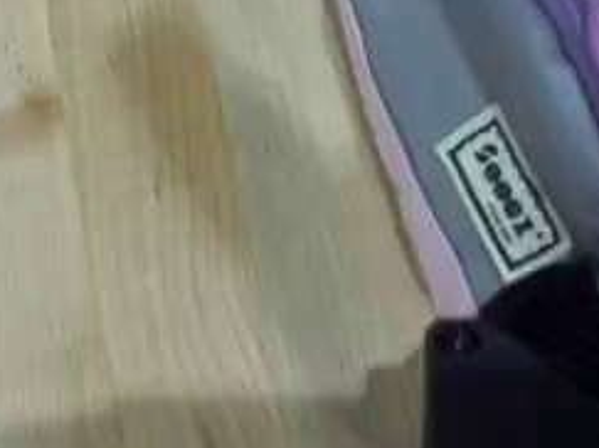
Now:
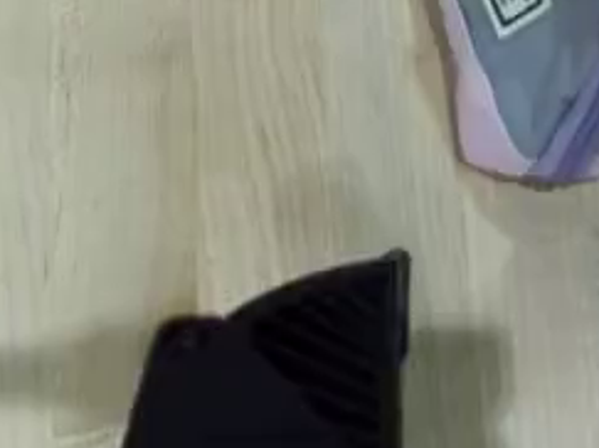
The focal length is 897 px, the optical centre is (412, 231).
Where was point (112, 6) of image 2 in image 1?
[0, 310]
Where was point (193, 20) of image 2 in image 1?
[102, 308]
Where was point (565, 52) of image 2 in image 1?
hidden
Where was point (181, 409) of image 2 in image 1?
on the gripper
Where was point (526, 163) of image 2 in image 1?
hidden
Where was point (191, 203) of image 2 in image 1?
out of view
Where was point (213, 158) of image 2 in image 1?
out of view
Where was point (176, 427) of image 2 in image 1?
on the gripper
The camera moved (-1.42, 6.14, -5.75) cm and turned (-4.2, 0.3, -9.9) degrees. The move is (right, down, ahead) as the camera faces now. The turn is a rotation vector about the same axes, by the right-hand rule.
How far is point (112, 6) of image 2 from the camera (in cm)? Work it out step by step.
Match in image 1: (0, 310)
Lens distortion: small
Corrected for the turn = (0, 310) rotated by (4.2, -0.3, 9.9) degrees = (-7, 172)
Disparity in y = 172 − 6 = 166 px
Pixels from centre = 172 − 231 = -59 px
Depth = (focal length × move down − pixels from centre × move ahead) ÷ disparity = (897 × 6.14 − (-59) × (-5.75)) ÷ 166 = (5507.58 − 339.25) ÷ 166 = 5168.33 ÷ 166 = 31.1 cm
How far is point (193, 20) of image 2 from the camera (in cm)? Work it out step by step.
Match in image 1: (102, 308)
Lens distortion: small
Corrected for the turn = (102, 308) rotated by (4.2, -0.3, 9.9) degrees = (94, 188)
Disparity in y = 188 − 20 = 168 px
Pixels from centre = 188 − 231 = -43 px
Depth = (focal length × move down − pixels from centre × move ahead) ÷ disparity = (897 × 6.14 − (-43) × (-5.75)) ÷ 168 = (5507.58 − 247.25) ÷ 168 = 5260.33 ÷ 168 = 31.3 cm
